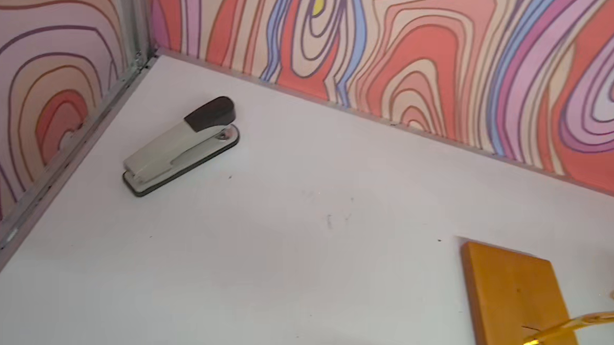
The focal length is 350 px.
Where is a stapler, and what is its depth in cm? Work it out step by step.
Position in the image: (204, 135)
Endpoints: (171, 128), (193, 168)
Apparent size = sqrt((193 - 171)^2 + (168 - 128)^2) = 46 px
Physical size ≈ 5.5 cm
Distance from the camera = focal length * physical size / apparent size = 350 * 5.5 / 46 = 41.8 cm
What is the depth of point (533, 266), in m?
0.457
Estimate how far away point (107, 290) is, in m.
0.343
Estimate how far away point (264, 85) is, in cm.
58.6
